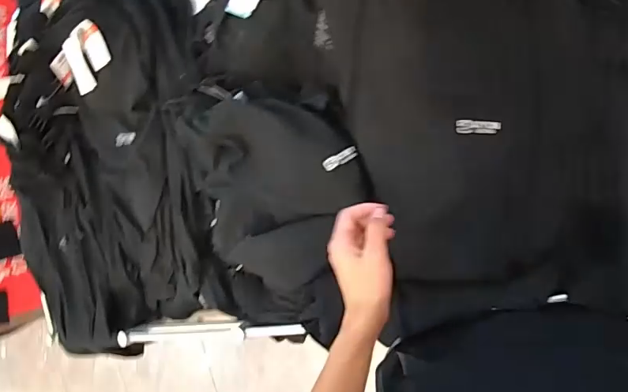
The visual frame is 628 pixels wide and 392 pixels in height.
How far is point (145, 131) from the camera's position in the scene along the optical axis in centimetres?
80.7

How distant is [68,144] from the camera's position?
89.4 cm

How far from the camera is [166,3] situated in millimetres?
747

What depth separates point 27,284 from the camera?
151.4 cm

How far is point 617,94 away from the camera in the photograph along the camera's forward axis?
0.463 metres

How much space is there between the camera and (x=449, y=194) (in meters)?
0.590

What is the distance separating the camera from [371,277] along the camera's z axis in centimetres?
48.3

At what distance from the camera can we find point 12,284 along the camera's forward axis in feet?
4.798

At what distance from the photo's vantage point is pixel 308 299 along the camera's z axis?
687mm
